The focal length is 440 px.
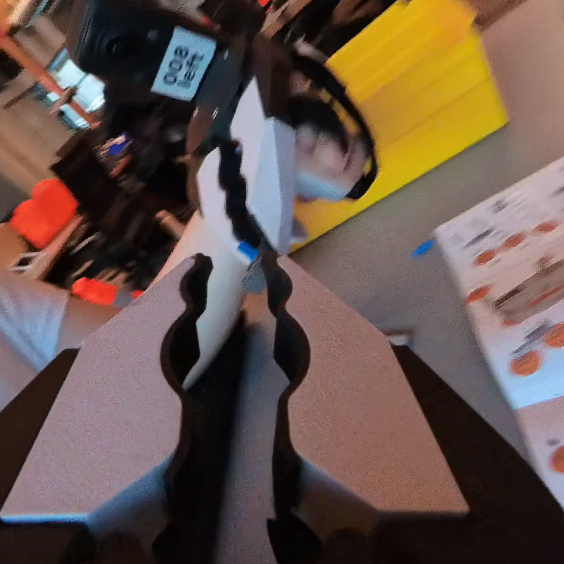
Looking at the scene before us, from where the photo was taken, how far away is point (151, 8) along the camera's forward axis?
241mm

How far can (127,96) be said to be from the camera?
2.85 m

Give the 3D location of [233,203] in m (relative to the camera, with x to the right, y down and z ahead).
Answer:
(-0.026, -0.038, 0.217)

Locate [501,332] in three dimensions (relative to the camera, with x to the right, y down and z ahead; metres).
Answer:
(0.121, 0.030, 0.263)

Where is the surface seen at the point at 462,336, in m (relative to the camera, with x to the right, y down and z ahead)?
(0.113, 0.036, 0.300)

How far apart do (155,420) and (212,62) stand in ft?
0.85

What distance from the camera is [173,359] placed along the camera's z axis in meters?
0.10

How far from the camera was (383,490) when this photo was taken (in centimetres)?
6.8

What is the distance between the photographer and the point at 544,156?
0.37 metres

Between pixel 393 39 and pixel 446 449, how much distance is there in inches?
22.89

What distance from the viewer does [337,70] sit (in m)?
0.58

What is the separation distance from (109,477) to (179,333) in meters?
0.04

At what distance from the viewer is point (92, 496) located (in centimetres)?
6.2

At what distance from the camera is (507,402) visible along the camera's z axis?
0.827 feet

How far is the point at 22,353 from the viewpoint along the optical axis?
38.3 centimetres
